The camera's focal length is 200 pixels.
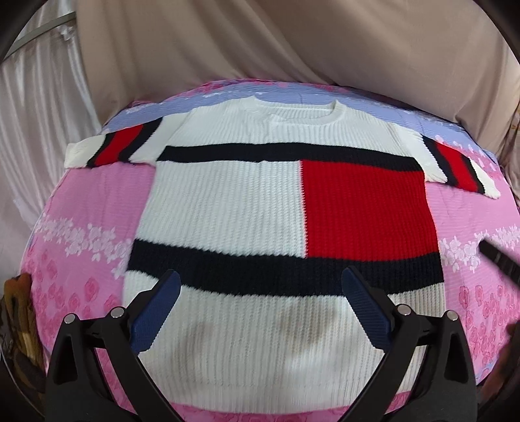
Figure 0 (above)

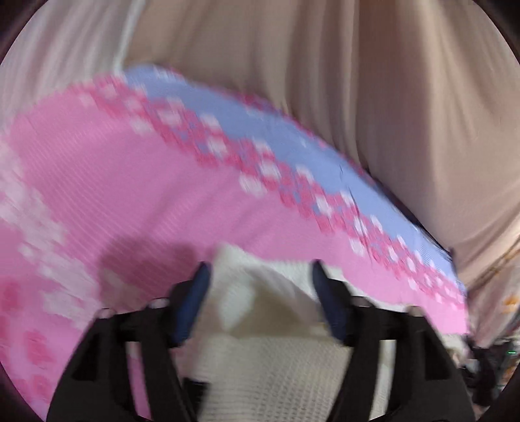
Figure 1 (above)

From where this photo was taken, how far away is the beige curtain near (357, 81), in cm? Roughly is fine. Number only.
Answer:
37
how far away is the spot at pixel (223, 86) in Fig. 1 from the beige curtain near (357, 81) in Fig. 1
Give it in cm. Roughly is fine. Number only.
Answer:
37
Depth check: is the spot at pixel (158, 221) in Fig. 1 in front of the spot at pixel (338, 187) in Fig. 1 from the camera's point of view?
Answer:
Yes.
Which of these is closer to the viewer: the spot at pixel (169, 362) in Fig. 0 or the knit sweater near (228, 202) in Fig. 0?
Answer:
spot at pixel (169, 362) in Fig. 0
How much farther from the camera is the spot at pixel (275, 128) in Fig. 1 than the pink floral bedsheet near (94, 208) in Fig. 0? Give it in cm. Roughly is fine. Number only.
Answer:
13
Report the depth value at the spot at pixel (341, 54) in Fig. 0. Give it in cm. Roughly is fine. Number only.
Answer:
39
